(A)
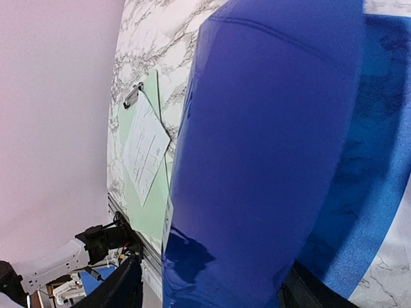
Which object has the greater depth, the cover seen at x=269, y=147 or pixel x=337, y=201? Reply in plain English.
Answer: When the cover seen at x=269, y=147 and pixel x=337, y=201 are compared by camera distance, the farther is the cover seen at x=269, y=147.
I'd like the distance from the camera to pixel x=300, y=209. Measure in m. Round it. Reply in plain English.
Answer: In this image, the depth of pixel x=300, y=209 is roughly 0.17 meters.
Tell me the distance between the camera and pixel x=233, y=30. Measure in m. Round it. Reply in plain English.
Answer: Pixel x=233, y=30 lies at roughly 0.22 meters from the camera.
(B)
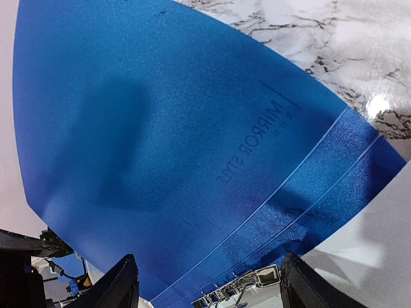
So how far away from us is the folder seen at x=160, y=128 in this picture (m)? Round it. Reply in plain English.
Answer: Seen from the camera, the folder seen at x=160, y=128 lies at a depth of 0.11 meters.
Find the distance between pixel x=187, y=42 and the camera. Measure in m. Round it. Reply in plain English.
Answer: The distance between the lens and pixel x=187, y=42 is 0.09 meters.
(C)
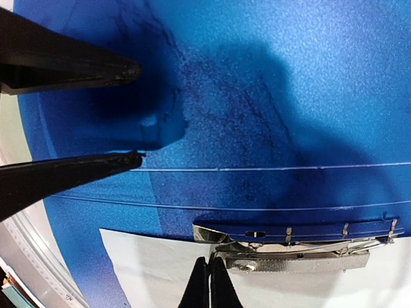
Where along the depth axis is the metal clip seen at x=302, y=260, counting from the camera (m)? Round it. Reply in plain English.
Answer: Measured from the camera, the metal clip seen at x=302, y=260 is 0.09 meters away.
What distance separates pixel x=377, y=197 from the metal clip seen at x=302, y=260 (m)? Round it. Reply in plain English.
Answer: In the real scene, pixel x=377, y=197 and the metal clip seen at x=302, y=260 are separated by 0.04 meters, point to point.
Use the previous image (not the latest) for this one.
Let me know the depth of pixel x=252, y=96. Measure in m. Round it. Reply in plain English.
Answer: Measured from the camera, pixel x=252, y=96 is 0.09 meters away.
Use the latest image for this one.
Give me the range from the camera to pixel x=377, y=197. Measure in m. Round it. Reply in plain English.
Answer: Pixel x=377, y=197 is at a depth of 0.07 meters.
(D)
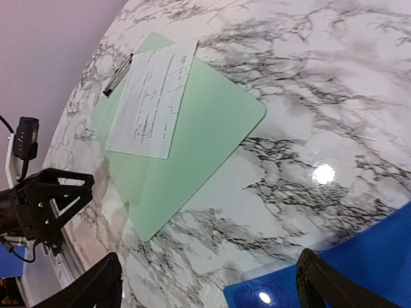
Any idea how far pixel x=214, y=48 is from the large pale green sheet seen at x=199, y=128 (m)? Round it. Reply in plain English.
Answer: Measured point to point, pixel x=214, y=48 and the large pale green sheet seen at x=199, y=128 are 0.12 meters apart.
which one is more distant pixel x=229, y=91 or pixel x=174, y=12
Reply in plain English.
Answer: For pixel x=229, y=91 versus pixel x=174, y=12, the deeper object is pixel x=174, y=12.
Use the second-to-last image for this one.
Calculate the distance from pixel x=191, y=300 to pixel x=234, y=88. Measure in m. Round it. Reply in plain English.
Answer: The Euclidean distance from pixel x=191, y=300 to pixel x=234, y=88 measures 0.07 meters.
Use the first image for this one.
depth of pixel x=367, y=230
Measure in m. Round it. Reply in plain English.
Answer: The camera depth at pixel x=367, y=230 is 0.13 meters.
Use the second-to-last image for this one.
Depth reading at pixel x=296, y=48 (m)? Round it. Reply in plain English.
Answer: The estimated depth of pixel x=296, y=48 from the camera is 0.07 meters.
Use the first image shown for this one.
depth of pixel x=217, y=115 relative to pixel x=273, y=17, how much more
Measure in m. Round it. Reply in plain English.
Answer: Behind pixel x=273, y=17, at a greater camera distance, sits pixel x=217, y=115, by 0.07 meters.
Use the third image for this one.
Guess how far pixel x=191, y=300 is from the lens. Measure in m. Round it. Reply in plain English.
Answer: The estimated depth of pixel x=191, y=300 from the camera is 0.06 meters.
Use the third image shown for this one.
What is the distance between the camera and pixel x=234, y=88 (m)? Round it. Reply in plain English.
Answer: From the lens, pixel x=234, y=88 is about 0.08 meters away.
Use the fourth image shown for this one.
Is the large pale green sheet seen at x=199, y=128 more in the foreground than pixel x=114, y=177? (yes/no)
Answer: yes
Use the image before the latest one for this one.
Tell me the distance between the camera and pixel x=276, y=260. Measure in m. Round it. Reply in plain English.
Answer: The distance from the camera to pixel x=276, y=260 is 0.09 meters.
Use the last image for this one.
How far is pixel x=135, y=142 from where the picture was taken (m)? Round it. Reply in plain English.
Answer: The distance from the camera to pixel x=135, y=142 is 0.31 meters.
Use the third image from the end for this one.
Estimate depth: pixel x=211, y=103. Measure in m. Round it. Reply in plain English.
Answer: Seen from the camera, pixel x=211, y=103 lies at a depth of 0.10 meters.
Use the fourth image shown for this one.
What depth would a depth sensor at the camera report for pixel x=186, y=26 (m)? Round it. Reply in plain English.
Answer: The camera depth at pixel x=186, y=26 is 0.33 meters.
